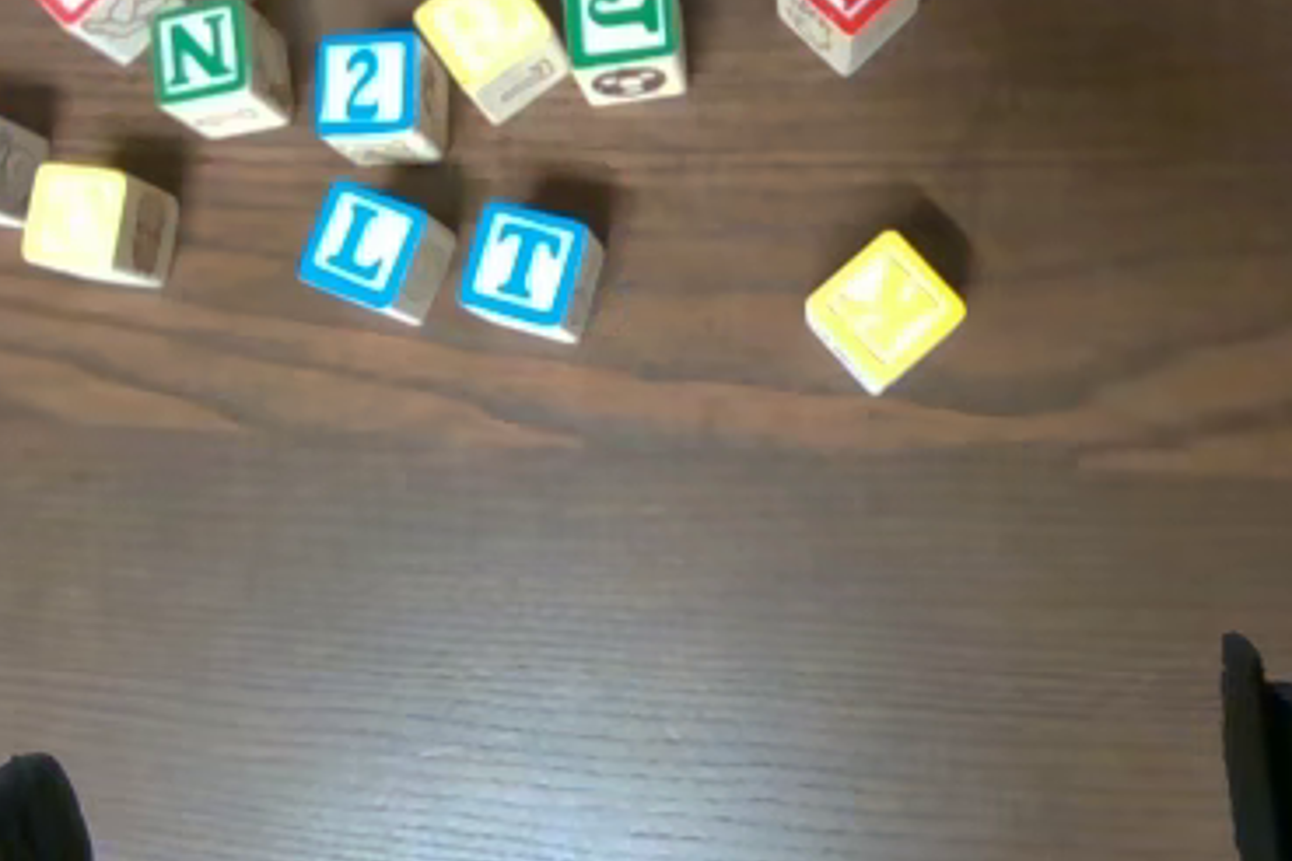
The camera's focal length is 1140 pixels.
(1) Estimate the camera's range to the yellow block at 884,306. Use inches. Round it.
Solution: approx. 11 in
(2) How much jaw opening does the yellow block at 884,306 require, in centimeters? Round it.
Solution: approx. 3 cm
